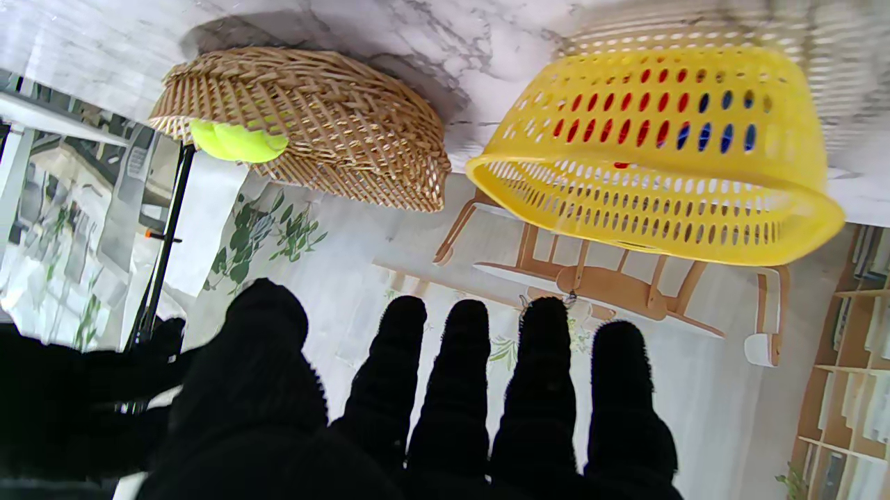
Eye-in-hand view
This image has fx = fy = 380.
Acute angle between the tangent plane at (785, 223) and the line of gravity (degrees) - 16 degrees
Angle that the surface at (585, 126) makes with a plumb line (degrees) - 13 degrees
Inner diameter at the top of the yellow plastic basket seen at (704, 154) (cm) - 16.6 centimeters
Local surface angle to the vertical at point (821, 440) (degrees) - 9 degrees
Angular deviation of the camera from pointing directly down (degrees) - 86 degrees
